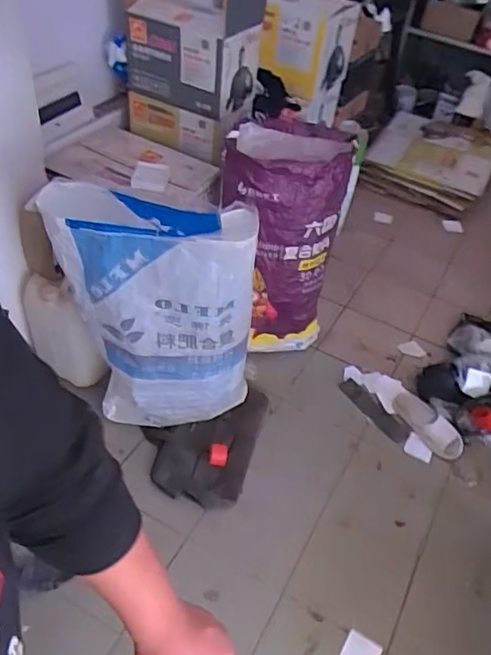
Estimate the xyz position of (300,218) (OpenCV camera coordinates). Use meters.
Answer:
(0.166, -0.327, 1.722)

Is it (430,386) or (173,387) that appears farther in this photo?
(430,386)

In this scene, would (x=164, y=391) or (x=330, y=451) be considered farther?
(x=330, y=451)

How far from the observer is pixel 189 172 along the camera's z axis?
1.829 m

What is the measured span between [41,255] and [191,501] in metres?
0.851

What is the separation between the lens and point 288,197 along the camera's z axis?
1.667m

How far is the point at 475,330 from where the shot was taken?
2.190 meters

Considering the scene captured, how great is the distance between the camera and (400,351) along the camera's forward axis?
7.270 feet

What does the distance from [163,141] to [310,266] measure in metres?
0.636

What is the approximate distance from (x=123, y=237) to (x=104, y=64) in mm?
870

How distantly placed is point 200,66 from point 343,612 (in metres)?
1.581

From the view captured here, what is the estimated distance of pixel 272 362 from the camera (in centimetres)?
203.7

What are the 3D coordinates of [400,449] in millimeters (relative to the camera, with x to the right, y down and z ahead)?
(513, 404, 1857)

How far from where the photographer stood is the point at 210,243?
1228 mm

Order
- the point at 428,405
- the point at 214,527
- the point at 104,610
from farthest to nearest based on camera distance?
the point at 428,405 → the point at 214,527 → the point at 104,610

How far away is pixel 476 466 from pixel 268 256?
0.969m

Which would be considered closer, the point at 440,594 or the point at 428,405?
the point at 440,594

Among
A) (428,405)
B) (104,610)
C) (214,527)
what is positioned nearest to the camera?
(104,610)

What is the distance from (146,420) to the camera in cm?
177.1

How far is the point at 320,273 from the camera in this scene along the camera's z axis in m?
1.877

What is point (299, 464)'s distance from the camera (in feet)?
5.759

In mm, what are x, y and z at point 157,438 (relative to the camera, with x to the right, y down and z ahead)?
(-274, 347, 1775)

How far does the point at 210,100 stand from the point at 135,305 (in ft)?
2.441
